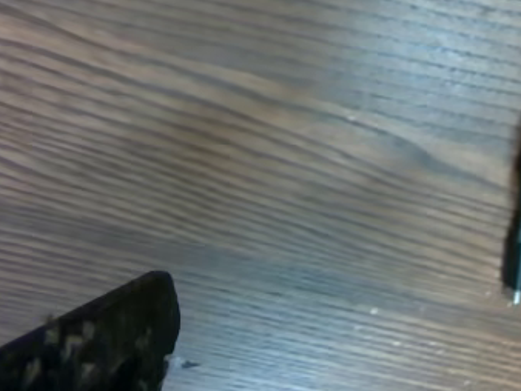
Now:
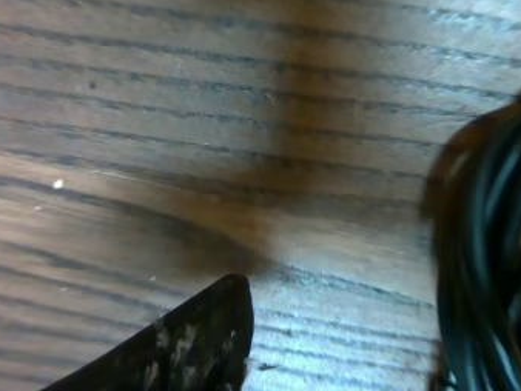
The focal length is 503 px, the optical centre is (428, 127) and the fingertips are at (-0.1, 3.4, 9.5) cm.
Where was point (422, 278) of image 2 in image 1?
[507, 175]
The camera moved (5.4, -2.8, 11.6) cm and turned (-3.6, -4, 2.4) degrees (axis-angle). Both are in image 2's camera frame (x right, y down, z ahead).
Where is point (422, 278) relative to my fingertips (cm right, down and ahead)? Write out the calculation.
Same point in image 1: (507, 175)
Lens distortion: small
With the camera's turn undone = (507, 175) rotated by (3.6, 4, -2.4) degrees = (544, 140)
Disparity in y = 140 - 278 = -138 px
Pixels from centre = 140 - 127 = 13 px
Depth = (focal length * move down - pixels from centre * move ahead) / disparity = (503 * (-2.8) - 13 * 11.6) / (-138) = (-1408.4 - 150.8) / (-138) = -1559.2 / (-138) = 11.3 cm
Right of the camera = (x - centre x) * depth / focal length = (422 - 428) * 11.3 / 503 = -0.1 cm
Down from the camera = (y - centre y) * depth / focal length = (278 - 127) * 11.3 / 503 = 3.4 cm
From the fingertips = (right, down, depth) - fingertips = (-0.1, 3.4, 11.3) - (-0.1, 3.4, 9.5) = (0.0, 0.0, 1.8) cm
If I closed now, would that point be between the fingertips? no
